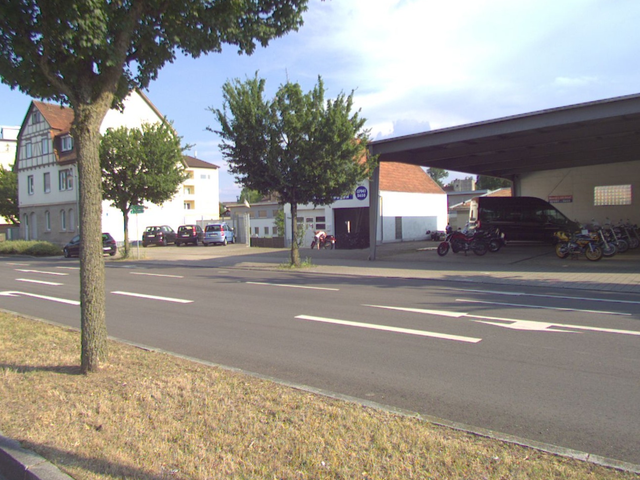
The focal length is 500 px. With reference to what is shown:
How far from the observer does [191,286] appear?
13825mm

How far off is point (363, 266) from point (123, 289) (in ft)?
30.5

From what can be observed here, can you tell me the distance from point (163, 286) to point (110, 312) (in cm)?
442

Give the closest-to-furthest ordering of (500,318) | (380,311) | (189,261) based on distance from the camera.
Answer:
1. (500,318)
2. (380,311)
3. (189,261)

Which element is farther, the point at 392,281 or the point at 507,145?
the point at 507,145

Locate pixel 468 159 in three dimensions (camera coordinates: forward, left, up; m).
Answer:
(26.62, -7.68, 4.11)

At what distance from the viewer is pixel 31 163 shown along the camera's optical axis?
3895 centimetres

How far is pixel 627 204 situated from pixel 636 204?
51 cm

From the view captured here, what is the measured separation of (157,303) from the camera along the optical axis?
34.4 ft

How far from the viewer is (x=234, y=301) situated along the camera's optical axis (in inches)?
415

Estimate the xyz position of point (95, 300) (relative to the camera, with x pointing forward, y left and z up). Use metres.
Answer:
(10.82, 5.05, -1.33)

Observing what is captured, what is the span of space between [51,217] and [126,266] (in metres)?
18.7

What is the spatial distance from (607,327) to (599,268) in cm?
950

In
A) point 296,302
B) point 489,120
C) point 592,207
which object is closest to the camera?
point 296,302

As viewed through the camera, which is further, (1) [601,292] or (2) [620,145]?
(2) [620,145]

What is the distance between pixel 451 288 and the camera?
493 inches

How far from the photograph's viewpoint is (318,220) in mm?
39717

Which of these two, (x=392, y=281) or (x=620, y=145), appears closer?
(x=392, y=281)

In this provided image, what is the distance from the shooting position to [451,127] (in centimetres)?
1856

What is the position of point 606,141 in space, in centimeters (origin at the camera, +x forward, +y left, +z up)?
(2312, -1268, 429)

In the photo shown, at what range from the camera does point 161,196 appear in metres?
25.7

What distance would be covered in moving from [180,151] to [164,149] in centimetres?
97

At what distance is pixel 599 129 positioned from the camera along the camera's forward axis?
19.7 metres
